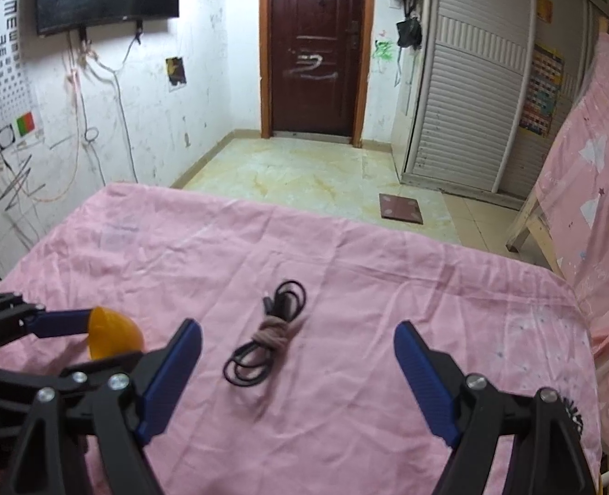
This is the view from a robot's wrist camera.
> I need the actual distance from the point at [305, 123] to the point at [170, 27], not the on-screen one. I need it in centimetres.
150.8
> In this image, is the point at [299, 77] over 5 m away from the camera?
no
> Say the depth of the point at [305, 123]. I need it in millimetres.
2433
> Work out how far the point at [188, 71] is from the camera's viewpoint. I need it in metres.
1.529
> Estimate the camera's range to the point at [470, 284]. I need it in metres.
0.200
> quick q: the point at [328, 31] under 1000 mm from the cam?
no
